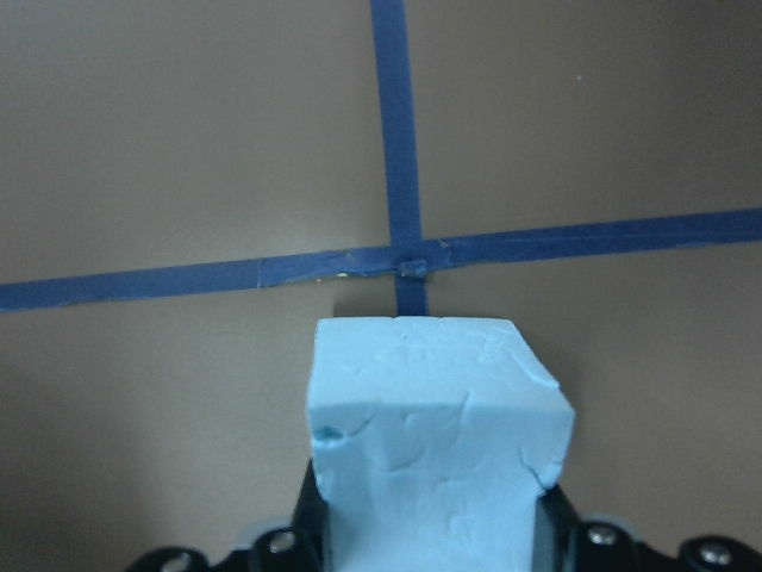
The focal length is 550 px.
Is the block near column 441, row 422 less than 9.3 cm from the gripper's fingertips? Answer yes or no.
Yes.
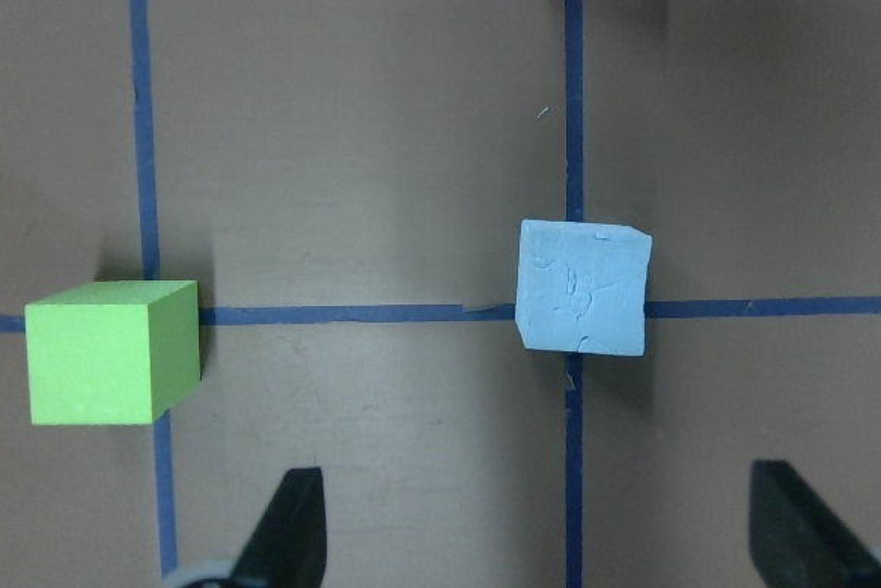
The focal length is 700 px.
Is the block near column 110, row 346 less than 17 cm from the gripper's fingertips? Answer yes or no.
No.
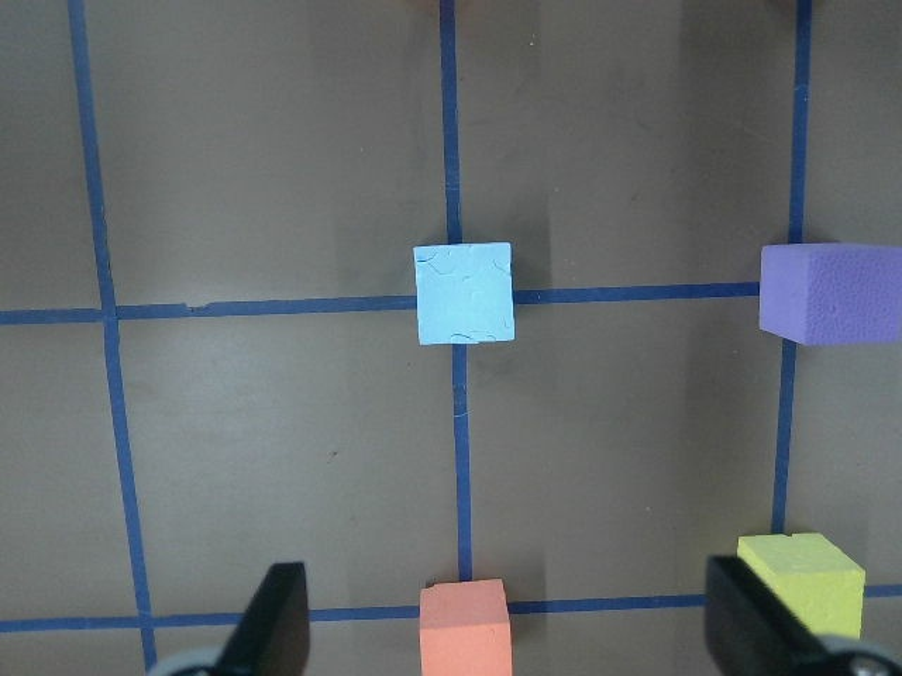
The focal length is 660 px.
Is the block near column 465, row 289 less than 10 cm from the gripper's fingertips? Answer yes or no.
No.
